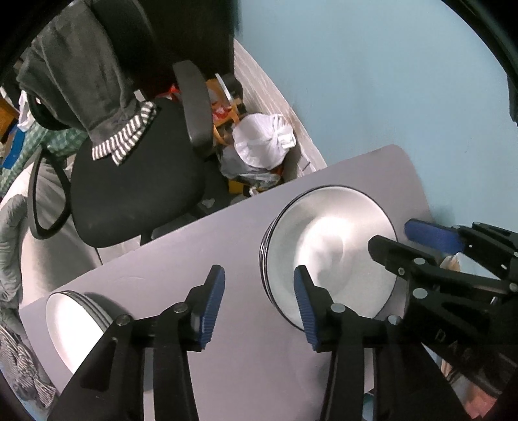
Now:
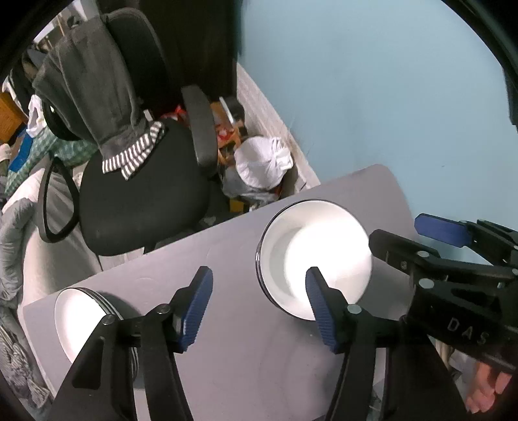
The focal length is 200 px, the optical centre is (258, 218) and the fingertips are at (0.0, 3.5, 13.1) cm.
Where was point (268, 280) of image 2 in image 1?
[273, 276]
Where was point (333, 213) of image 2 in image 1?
[355, 201]
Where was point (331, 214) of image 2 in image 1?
[349, 200]
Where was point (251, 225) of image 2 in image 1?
[255, 214]
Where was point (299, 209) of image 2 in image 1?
[314, 197]
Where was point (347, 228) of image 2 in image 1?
[368, 214]
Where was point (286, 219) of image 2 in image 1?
[297, 207]
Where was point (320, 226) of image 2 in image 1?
[338, 214]
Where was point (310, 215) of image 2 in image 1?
[327, 203]
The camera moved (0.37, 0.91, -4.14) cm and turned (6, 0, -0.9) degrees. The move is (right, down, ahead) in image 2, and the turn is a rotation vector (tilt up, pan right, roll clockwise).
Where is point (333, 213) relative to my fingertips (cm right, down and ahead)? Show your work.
Match in image 1: (355, 201)
Lens distortion: too large to triangulate
Estimated depth ≈ 19.0 cm
Right of the camera ≈ 7.6 cm
Down from the camera ≈ -0.4 cm
Offset = (right, down, depth) − fingertips = (7.6, -0.4, 19.0) − (0.0, 3.5, 13.1) = (7.6, -3.9, 5.9) cm
Between the fingers? no
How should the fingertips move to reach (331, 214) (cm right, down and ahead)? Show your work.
Match in image 1: (349, 200)
Lens distortion: too large to triangulate
Estimated depth ≈ 19.2 cm
Right of the camera ≈ 7.4 cm
Down from the camera ≈ -0.4 cm
Offset = (right, down, depth) − fingertips = (7.4, -0.4, 19.2) − (0.0, 3.5, 13.1) = (7.4, -3.9, 6.1) cm
Between the fingers? no
